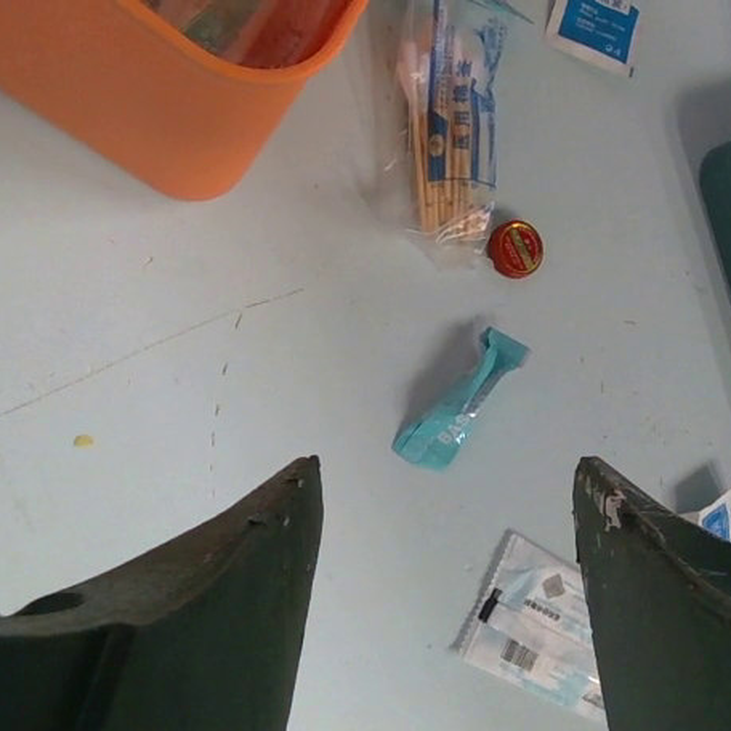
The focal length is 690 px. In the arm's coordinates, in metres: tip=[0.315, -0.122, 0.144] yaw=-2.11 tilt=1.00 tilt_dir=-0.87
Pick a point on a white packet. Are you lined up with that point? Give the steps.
White packet: pixel (525, 642)
Spot straight below the gripper: (295, 451)
Offset right in the image ≈ 0.106 m
Offset up in the image ≈ -0.090 m
Image right, in the arm's axes = (cos(yaw), sin(yaw)) = (cos(-2.11), sin(-2.11)) = (-0.513, -0.858)
Image up, in the arm's axes = (-sin(yaw), cos(yaw)) = (0.858, -0.513)
Move = offset right × image right + offset up × image up = 0.106 × (-0.513, -0.858) + (-0.090) × (0.858, -0.513) = (-0.132, -0.045) m
New position = tip + move = (0.315, -0.122) + (-0.132, -0.045) = (0.183, -0.167) m
Length of the move = √((-0.132)² + (-0.045)²) = 0.139 m
Lined up (within 0.02 m)? 0.139 ≥ 0.02, so no
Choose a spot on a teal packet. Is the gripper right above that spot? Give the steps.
Teal packet: pixel (430, 441)
Spot straight below the gripper: (295, 451)
Offset right in the image ≈ 0.056 m
Offset up in the image ≈ 0.003 m
Image right, in the arm's axes = (cos(yaw), sin(yaw)) = (cos(-2.11), sin(-2.11)) = (-0.513, -0.858)
Image up, in the arm's axes = (-sin(yaw), cos(yaw)) = (0.858, -0.513)
Move = offset right × image right + offset up × image up = 0.056 × (-0.513, -0.858) + 0.003 × (0.858, -0.513) = (-0.026, -0.050) m
New position = tip + move = (0.315, -0.122) + (-0.026, -0.050) = (0.289, -0.172) m
Length of the move = √((-0.026)² + (-0.050)²) = 0.056 m
Lined up (within 0.02 m)? 0.056 ≥ 0.02, so no
